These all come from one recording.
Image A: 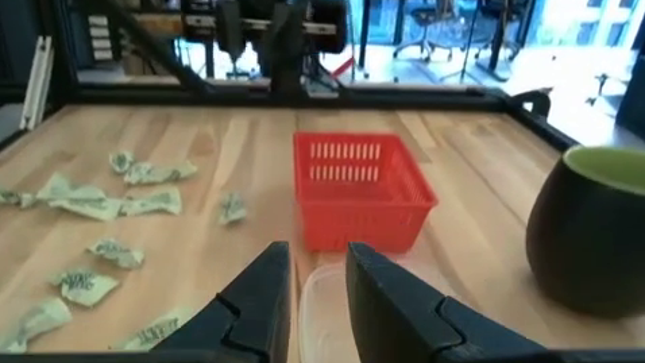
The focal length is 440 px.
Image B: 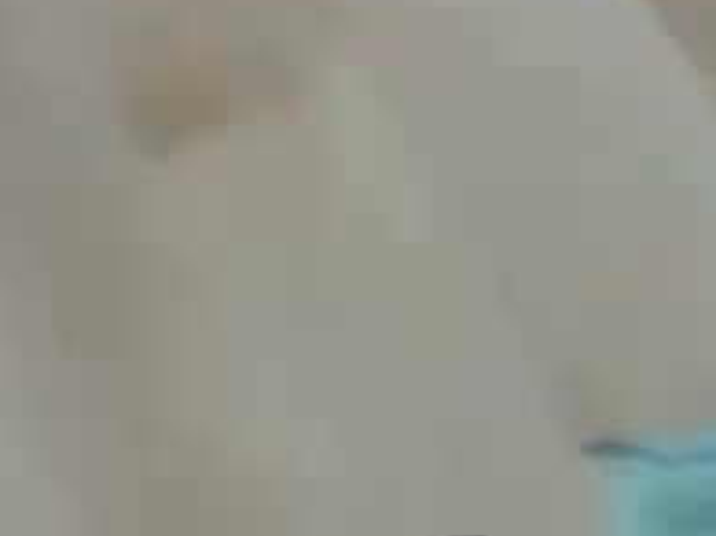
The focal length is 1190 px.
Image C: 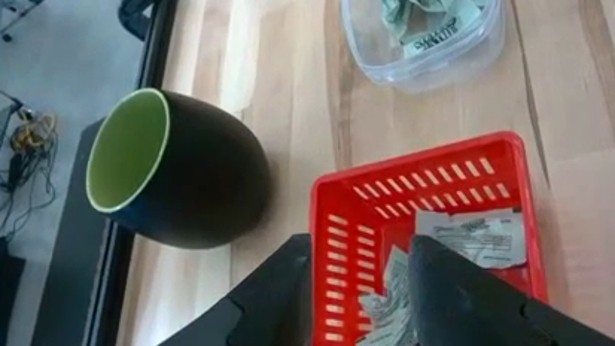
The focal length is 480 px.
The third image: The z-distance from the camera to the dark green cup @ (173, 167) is 287 millimetres.
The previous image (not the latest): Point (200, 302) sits 212 millimetres from the camera.
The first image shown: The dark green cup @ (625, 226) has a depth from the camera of 284 millimetres.
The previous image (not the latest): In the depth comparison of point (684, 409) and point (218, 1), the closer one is point (684, 409).
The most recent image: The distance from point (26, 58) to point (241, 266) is 3676 millimetres.
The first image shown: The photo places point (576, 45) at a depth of 4110 millimetres.
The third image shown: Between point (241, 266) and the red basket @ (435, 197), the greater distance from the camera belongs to point (241, 266).
